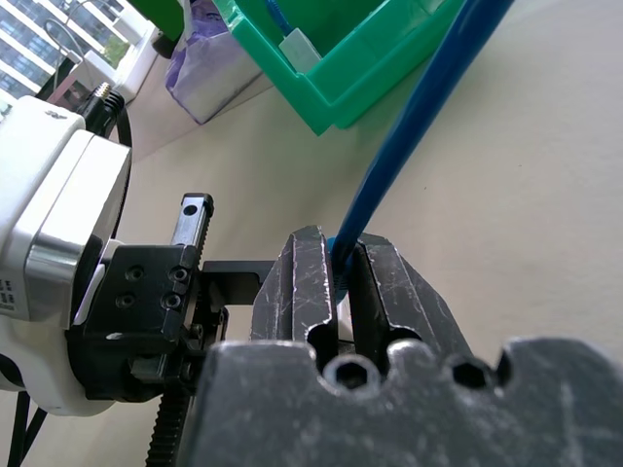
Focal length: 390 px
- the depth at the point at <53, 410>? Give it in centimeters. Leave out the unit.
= 12.7
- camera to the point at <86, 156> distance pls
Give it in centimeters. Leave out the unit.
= 10.1
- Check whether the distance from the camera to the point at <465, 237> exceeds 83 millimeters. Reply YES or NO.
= YES
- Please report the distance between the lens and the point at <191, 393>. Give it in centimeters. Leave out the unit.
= 13.8
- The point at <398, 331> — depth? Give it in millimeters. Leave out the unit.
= 65
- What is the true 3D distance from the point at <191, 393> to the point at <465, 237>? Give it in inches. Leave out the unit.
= 4.6
